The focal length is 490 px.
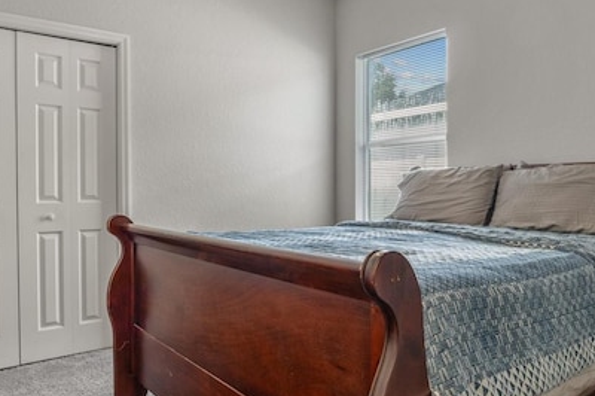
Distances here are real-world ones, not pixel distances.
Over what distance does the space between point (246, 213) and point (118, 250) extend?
3.14 ft

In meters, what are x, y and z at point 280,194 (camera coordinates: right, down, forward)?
(-0.14, -0.03, 3.83)

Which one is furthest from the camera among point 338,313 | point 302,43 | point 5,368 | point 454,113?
point 302,43

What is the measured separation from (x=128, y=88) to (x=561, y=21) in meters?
2.56

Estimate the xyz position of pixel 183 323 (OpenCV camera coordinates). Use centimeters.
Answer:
(-40, 44, 171)

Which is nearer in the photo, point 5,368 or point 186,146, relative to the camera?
point 5,368

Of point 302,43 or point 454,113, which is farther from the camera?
point 302,43

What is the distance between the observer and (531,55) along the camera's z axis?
9.35 ft

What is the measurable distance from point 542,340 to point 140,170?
2.51 metres

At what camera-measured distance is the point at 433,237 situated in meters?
2.19

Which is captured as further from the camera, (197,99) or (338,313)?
(197,99)

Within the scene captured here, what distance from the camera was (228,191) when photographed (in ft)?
11.6

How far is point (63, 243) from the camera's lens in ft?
9.55

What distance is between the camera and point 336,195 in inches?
164

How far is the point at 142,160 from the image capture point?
10.3 feet

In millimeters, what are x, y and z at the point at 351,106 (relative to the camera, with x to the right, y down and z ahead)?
(444, -752, 4042)

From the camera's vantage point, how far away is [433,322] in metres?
1.06

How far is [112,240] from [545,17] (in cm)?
288

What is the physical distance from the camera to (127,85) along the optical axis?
3075 mm

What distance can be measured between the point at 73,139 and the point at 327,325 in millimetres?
2399

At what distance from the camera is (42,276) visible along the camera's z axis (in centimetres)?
285

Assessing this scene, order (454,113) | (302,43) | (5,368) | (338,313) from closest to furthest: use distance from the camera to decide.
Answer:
(338,313) → (5,368) → (454,113) → (302,43)

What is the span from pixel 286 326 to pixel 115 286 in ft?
3.61
